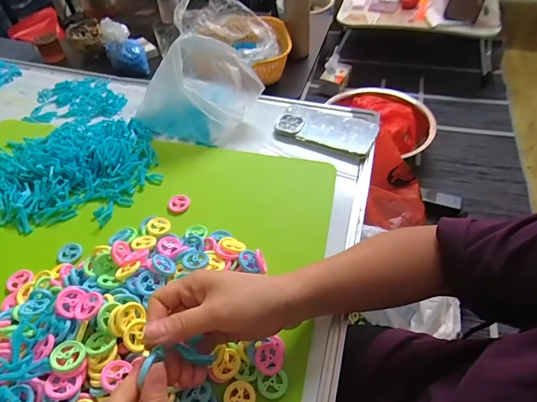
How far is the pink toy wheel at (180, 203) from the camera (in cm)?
53.6
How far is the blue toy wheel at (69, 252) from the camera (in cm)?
48.6
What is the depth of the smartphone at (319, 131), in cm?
63.8
